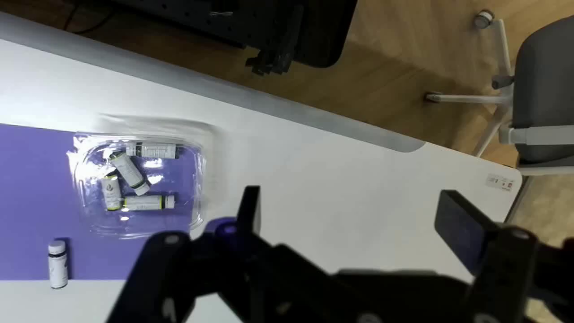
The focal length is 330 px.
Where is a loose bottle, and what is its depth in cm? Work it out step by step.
Location: (58, 266)
Edges: (57, 239), (59, 288)
Apparent size = sqrt((59 - 57)^2 + (288 - 239)^2) = 49 px
Physical size: about 8.4 cm
Distance from the camera = focal length * physical size / apparent size = 330 * 8.4 / 49 = 56.6 cm
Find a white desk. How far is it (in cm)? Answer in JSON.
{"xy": [314, 179], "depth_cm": 65.2}
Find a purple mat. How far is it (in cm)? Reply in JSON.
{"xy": [36, 202], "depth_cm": 51.5}
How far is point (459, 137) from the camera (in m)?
1.781
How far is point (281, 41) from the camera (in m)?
0.615
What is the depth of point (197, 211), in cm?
59.6
